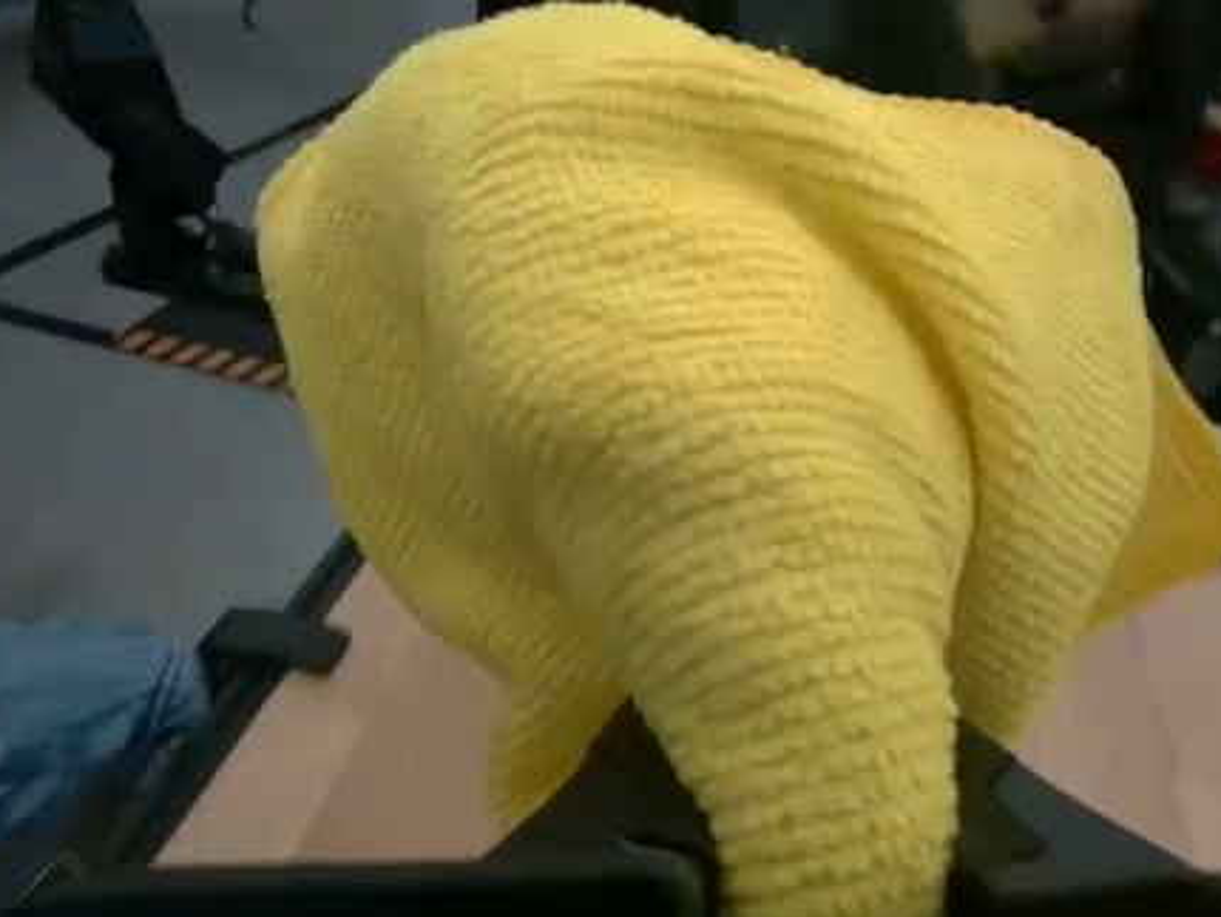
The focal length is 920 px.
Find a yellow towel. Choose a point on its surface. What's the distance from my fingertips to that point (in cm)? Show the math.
Where the fingertips would meet: pixel (788, 671), depth ≈ 10.9 cm
Yellow towel: pixel (833, 745), depth ≈ 6.6 cm
Ahead = object depth - fingertip depth = 6.6 - 10.9 = -4.3 cm
Right of the fingertips ≈ -0.1 cm
Down from the fingertips ≈ -0.2 cm
Distance = sqrt(ahead^2 + right^2 + down^2) = sqrt((-4.3)^2 + (-0.1)^2 + (-0.2)^2) = 4.3 cm
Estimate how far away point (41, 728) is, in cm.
61.6
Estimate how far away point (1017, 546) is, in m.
0.09
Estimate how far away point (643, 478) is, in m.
0.07
